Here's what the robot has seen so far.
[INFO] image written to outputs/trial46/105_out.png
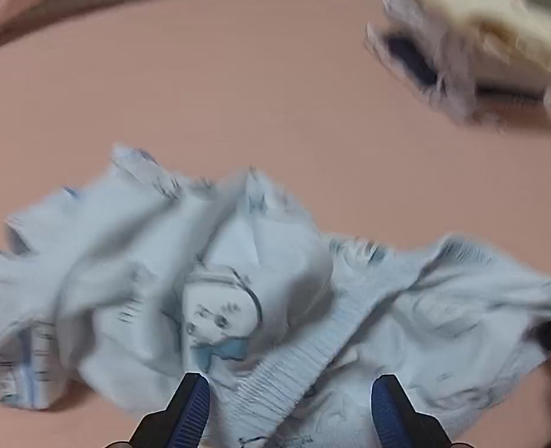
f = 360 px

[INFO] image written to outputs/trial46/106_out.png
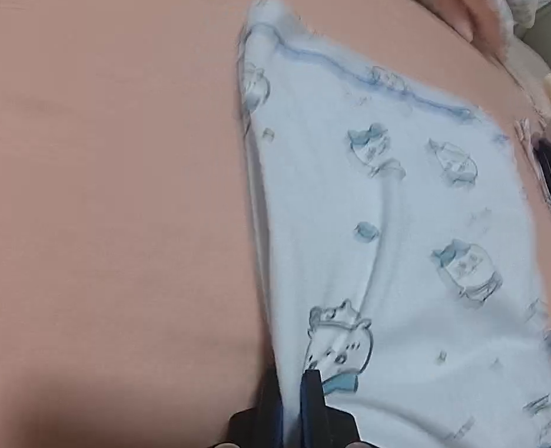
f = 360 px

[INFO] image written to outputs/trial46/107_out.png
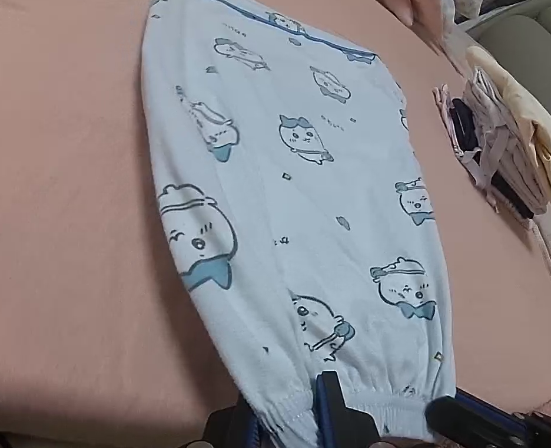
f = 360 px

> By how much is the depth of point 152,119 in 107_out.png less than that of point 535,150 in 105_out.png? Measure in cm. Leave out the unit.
16.3
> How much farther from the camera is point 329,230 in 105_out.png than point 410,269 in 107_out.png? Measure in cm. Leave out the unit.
3.1
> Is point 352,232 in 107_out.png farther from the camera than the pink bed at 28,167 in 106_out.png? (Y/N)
Y.
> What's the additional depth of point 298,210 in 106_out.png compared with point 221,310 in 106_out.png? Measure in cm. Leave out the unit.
3.7
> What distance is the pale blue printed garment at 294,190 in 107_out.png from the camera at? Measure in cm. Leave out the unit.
18.6
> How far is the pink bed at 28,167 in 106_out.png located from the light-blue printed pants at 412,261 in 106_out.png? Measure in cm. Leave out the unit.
18.6
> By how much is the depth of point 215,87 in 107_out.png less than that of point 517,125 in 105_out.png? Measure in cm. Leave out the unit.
15.8
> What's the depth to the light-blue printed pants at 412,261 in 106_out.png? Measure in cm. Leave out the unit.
17.8
